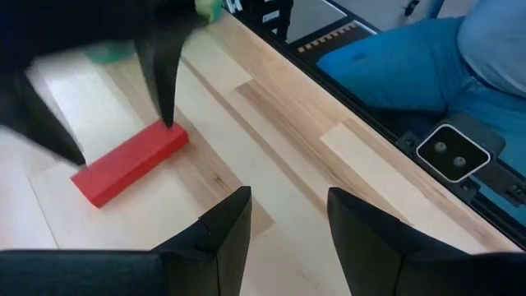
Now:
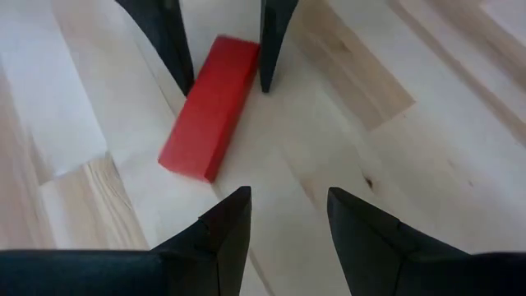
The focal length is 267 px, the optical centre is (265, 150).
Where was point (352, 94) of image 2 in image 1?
hidden
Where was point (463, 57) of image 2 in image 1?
[309, 180]
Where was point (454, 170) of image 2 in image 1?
[304, 279]
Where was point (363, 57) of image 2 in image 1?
[234, 187]
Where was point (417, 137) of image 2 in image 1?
[276, 253]
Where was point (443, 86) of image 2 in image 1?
[295, 206]
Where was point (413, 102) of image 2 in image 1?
[273, 222]
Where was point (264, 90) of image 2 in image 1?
moved
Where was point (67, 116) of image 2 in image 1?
out of view
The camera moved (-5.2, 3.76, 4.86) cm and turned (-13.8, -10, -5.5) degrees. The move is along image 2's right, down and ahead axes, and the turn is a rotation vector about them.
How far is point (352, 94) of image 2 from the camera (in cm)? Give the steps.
In image 1: hidden, so can't triangulate
Depth ≈ 16.8 cm
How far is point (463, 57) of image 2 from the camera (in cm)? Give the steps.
In image 1: (309, 180)
Lens distortion: small
Without the rotation = (309, 180) rotated by (13.8, 10, 5.5) degrees = (359, 122)
Disparity in x = 359 − 463 = -104 px
Pixels from centre = 359 − 265 = 94 px
Depth = (focal length × move right − pixels from centre × move ahead) ÷ disparity = (267 × (-5.2) − 94 × 4.86) ÷ (-104) = (-1388.4 − 456.84) ÷ (-104) = -1845.24 ÷ (-104) = 17.7 cm
